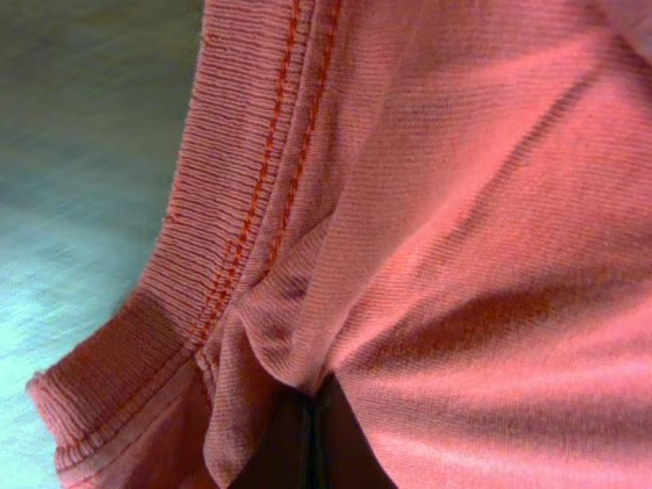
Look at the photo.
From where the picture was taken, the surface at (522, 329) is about 3.6 inches away.
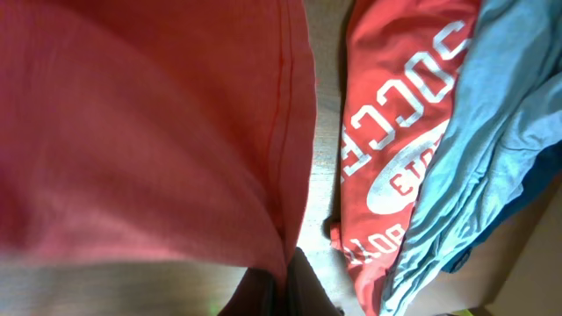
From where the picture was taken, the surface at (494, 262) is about 20.0 inches away.
